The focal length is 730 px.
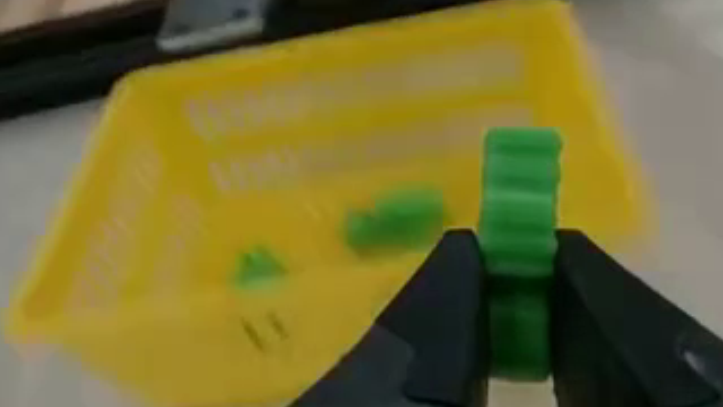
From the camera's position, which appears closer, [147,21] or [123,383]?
[123,383]

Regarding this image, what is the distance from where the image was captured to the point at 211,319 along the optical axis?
0.589ft

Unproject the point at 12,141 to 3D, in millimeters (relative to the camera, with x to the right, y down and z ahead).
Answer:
(-173, -32, 386)

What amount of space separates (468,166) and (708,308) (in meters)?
0.106

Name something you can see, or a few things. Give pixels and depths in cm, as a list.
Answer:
- small green trinket (516,218): 9.7 cm

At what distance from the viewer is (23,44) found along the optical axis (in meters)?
0.437

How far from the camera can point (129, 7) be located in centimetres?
43.3

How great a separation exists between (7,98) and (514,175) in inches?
14.49

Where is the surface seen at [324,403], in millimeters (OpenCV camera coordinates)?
(-3, 17, 64)

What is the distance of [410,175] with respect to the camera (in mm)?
286

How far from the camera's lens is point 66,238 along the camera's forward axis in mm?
214

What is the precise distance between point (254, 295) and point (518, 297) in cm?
9.5

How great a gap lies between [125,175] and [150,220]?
18 mm

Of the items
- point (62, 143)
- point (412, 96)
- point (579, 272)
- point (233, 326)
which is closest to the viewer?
point (579, 272)

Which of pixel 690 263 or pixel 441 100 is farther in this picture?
pixel 441 100

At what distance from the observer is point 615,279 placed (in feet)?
0.282

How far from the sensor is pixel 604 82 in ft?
1.021

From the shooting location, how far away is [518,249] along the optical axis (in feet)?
0.315
